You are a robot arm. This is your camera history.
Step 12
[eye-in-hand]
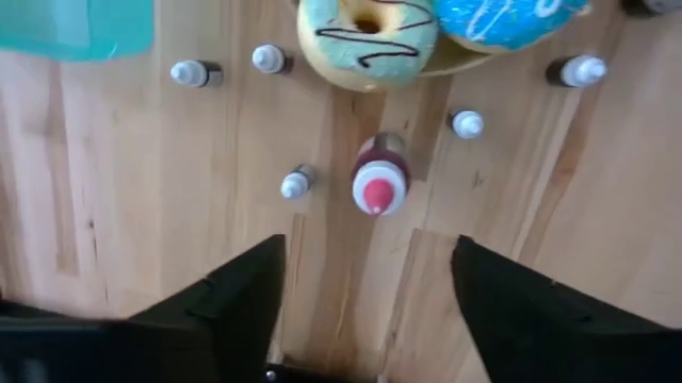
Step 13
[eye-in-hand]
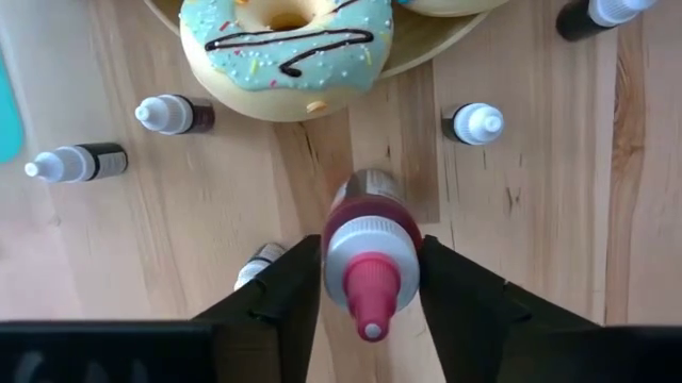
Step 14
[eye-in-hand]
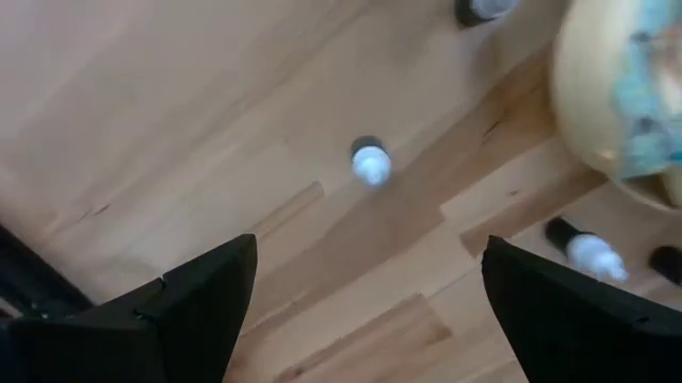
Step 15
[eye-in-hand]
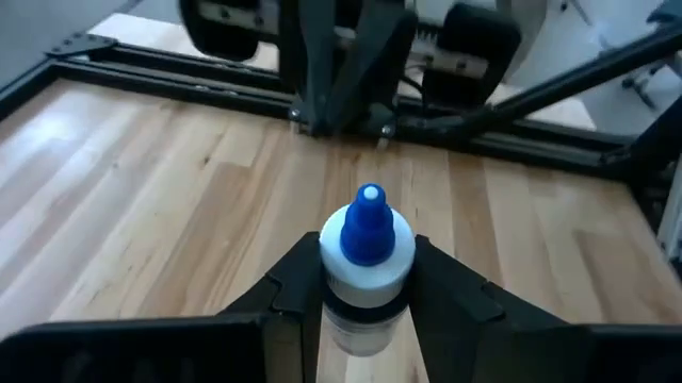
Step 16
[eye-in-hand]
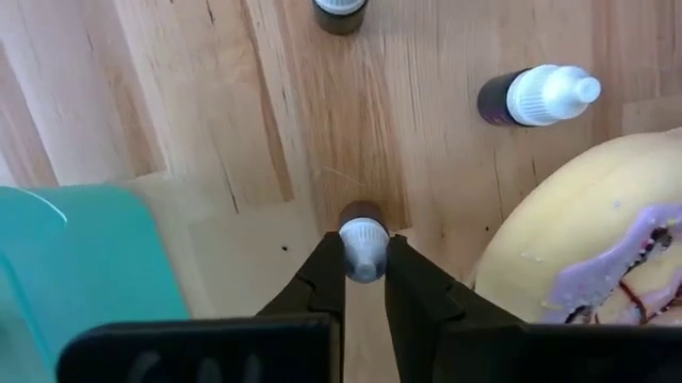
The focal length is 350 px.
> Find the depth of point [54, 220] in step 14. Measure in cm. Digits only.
20.0
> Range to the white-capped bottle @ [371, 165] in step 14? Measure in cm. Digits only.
15.1
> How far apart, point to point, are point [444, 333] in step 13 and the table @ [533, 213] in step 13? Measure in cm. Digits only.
12.6
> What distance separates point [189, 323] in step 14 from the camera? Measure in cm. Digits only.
6.7
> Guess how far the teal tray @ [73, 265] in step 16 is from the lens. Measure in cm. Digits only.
9.7
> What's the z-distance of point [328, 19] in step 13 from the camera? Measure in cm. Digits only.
12.3
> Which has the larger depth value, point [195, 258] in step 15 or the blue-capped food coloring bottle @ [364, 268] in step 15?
point [195, 258] in step 15
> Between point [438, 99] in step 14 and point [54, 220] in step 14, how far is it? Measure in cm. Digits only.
22.9
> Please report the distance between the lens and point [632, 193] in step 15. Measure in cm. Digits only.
42.1
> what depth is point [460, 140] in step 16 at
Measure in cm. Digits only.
13.4
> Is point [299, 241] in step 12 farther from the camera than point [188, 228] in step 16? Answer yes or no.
yes
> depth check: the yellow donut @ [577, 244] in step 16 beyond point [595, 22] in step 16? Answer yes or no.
no
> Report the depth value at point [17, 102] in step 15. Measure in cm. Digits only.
38.8
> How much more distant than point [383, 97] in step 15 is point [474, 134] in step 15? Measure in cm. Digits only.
21.8
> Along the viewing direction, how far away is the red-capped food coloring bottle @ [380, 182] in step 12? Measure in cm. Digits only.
17.1
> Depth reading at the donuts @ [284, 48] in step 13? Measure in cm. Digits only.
11.7
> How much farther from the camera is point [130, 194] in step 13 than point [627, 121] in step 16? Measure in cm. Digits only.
6.0
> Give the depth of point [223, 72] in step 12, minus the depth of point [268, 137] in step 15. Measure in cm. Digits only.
-14.6
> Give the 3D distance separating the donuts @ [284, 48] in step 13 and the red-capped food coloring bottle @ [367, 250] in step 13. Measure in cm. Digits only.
7.5
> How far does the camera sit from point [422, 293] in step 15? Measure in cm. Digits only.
8.7
